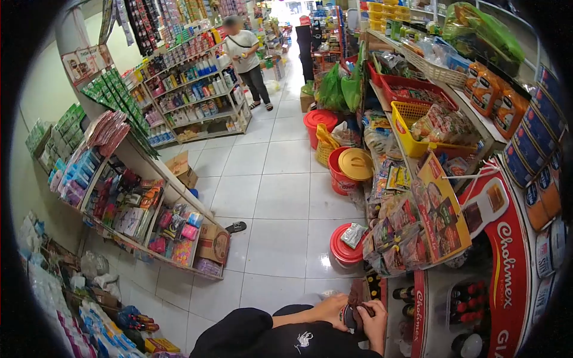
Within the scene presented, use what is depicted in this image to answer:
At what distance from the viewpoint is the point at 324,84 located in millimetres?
1562

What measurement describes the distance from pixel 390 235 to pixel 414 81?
94.6cm

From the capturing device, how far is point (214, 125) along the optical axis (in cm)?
250.6

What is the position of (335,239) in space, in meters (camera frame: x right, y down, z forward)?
(0.275, 0.387, 1.134)

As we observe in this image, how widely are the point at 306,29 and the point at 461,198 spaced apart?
96.43 inches

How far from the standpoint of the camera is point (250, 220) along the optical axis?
1.606 metres

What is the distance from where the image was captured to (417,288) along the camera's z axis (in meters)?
0.404

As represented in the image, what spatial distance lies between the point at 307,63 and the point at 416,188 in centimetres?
222.7

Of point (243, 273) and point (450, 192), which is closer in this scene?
point (450, 192)

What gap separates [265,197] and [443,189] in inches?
60.87

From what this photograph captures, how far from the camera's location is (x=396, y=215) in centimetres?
54.6

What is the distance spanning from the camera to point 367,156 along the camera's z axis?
147.4 centimetres

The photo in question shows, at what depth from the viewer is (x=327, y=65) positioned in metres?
1.556

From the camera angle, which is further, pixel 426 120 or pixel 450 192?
pixel 426 120

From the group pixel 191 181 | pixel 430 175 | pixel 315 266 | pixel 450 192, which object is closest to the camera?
pixel 450 192

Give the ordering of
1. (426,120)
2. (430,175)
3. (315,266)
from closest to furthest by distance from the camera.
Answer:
(430,175), (426,120), (315,266)

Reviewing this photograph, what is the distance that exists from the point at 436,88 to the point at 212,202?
217.8 centimetres

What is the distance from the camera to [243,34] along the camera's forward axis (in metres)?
1.801

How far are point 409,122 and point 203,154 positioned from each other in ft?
7.452

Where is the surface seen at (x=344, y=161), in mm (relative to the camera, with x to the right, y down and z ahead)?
(404, -140, 1398)

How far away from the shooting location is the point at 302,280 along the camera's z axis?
4.144ft

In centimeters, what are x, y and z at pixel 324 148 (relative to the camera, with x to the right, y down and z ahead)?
(28.8, -28.8, 167.8)
